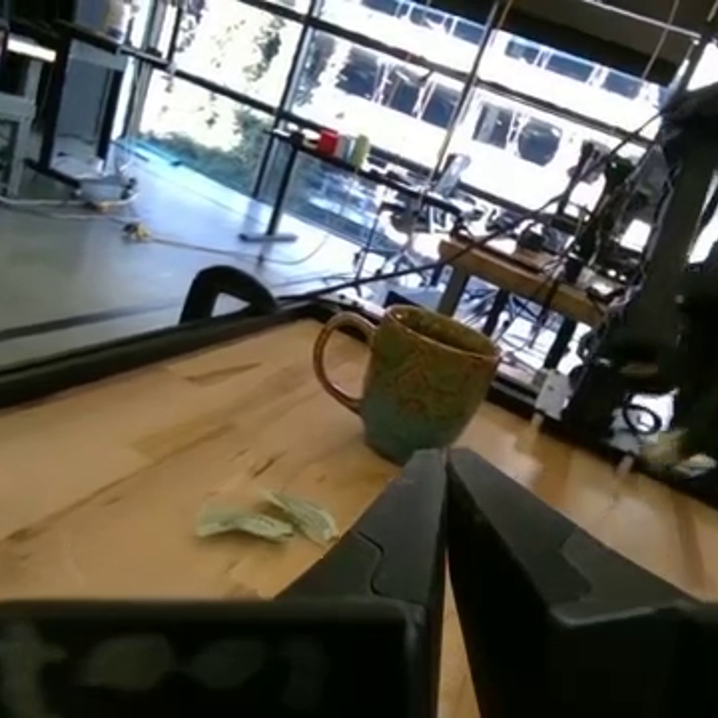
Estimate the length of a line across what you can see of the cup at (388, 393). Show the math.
Physical size ≈ 12.5 cm
Endpoints: (365, 440), (429, 312)
Size in pixels = sqrt((429 - 365)^2 + (440 - 312)^2) = 143 px
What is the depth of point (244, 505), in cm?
40.8
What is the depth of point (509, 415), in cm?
74.7
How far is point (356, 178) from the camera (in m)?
4.405
